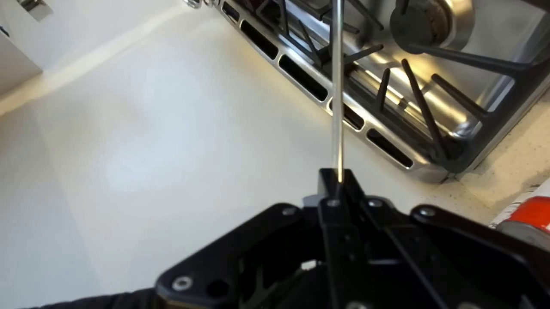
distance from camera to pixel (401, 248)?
9.3 centimetres.
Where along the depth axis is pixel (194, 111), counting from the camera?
69.2 centimetres.
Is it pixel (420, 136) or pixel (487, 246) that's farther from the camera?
Pixel (420, 136).
